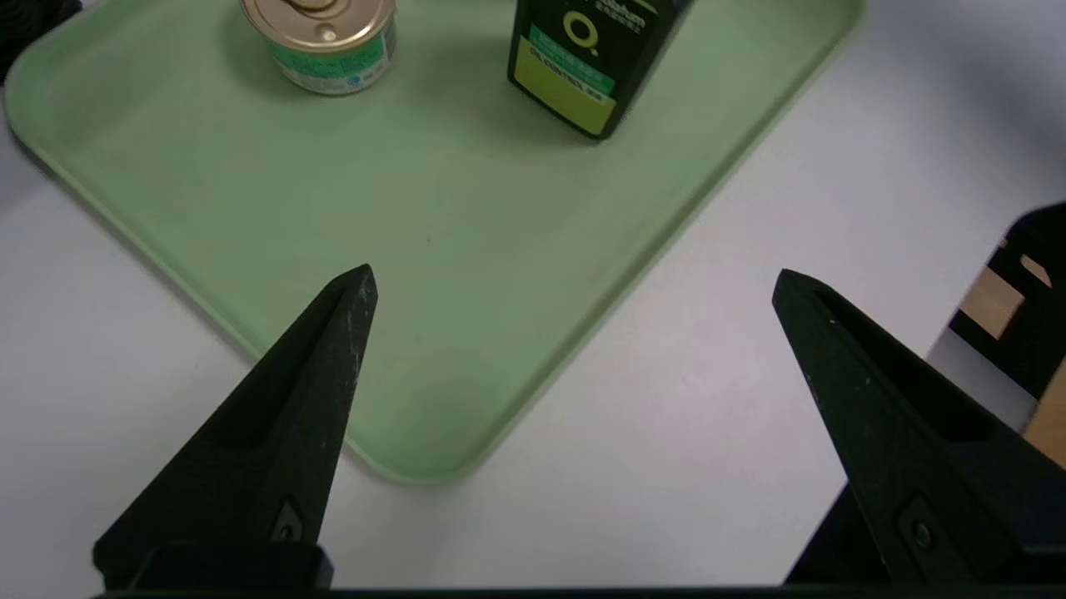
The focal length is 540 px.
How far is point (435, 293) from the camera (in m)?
0.25
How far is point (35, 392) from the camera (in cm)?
21.8
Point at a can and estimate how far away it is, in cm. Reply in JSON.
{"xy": [331, 36], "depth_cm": 23.3}
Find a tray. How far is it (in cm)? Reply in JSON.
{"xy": [268, 184], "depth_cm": 24.9}
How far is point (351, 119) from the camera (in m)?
0.26
